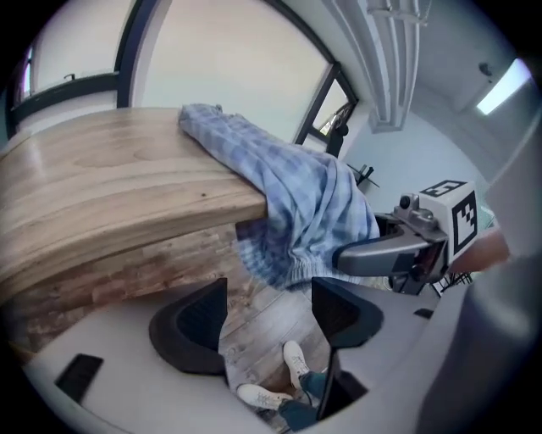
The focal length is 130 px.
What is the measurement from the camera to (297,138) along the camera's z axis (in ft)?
4.755

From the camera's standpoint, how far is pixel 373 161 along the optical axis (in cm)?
218.3

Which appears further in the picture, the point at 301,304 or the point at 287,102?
the point at 287,102

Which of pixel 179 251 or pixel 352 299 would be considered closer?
pixel 352 299

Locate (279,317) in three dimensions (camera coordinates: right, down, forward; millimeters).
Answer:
(38, 585, 629)

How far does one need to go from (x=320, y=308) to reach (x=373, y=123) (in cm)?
327.6

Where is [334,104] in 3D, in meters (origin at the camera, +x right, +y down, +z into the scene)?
(0.986, -1.769, 1.521)

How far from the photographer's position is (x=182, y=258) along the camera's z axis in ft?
2.168

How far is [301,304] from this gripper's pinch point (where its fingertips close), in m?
0.822

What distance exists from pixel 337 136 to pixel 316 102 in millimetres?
475

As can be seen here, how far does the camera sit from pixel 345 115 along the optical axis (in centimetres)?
164.8

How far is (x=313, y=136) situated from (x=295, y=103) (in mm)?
602

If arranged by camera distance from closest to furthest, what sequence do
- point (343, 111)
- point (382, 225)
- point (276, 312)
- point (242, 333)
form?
1. point (382, 225)
2. point (242, 333)
3. point (276, 312)
4. point (343, 111)

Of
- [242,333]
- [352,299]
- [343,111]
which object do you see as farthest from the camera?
[343,111]

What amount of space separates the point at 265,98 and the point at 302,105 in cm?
52.1

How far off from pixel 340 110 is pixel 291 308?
275.7 cm

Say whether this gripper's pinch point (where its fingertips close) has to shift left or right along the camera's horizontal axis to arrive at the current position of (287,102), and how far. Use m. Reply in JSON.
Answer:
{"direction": "right", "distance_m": 0.146}

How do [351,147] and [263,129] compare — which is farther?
[351,147]

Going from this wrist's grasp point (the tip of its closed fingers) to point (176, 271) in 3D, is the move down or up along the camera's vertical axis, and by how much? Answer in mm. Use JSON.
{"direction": "down", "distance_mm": 263}

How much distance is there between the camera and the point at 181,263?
2.109 ft

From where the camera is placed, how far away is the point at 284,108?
3.591 feet

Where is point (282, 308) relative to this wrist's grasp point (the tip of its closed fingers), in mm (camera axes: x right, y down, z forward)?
(52, 498, 564)

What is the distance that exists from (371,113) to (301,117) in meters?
1.426

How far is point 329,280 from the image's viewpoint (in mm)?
78

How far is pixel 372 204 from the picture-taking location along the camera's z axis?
7.840ft

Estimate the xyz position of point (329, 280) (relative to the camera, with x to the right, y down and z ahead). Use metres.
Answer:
(0.038, 0.043, 0.077)

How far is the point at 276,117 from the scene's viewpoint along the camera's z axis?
44.28 inches
